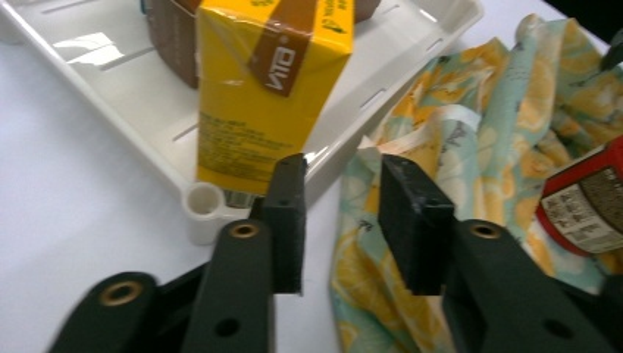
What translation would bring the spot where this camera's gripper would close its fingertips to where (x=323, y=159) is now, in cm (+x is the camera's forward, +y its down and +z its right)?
(4.2, -1.0, -0.4)

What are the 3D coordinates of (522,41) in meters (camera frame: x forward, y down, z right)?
(0.177, -0.076, 0.118)

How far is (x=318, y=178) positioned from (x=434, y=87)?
0.404 feet

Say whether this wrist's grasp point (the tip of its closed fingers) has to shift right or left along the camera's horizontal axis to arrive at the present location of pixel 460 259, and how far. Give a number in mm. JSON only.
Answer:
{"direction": "right", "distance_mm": 22}

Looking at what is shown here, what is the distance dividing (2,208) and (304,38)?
154 millimetres

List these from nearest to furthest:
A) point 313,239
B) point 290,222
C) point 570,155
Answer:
point 290,222, point 313,239, point 570,155

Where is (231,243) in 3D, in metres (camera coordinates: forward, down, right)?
(0.069, 0.014, -0.017)

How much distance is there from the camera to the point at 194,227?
13.3cm

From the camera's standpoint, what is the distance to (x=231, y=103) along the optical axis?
10.7cm

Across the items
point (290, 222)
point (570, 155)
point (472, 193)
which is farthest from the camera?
point (570, 155)

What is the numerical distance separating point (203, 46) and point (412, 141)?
99 mm

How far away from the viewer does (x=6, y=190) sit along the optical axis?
5.69 inches

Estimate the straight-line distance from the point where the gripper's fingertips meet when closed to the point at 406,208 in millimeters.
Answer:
33

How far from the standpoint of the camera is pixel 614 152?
0.630 feet

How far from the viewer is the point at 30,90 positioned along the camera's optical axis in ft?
0.556

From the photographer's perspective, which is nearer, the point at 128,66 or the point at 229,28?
the point at 229,28

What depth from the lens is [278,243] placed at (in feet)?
0.255

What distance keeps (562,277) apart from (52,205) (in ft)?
0.984

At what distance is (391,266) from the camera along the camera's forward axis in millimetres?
148

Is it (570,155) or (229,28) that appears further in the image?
(570,155)

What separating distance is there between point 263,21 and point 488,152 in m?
0.109

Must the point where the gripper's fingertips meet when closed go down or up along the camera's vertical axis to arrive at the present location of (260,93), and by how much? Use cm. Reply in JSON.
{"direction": "up", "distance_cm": 2.9}

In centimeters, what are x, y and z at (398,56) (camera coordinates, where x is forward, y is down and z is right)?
(27.7, -10.4, 7.6)

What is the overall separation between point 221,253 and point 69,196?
12.9cm

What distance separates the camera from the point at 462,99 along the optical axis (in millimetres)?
219

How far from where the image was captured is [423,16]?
0.320 meters

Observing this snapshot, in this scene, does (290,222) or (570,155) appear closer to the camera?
(290,222)
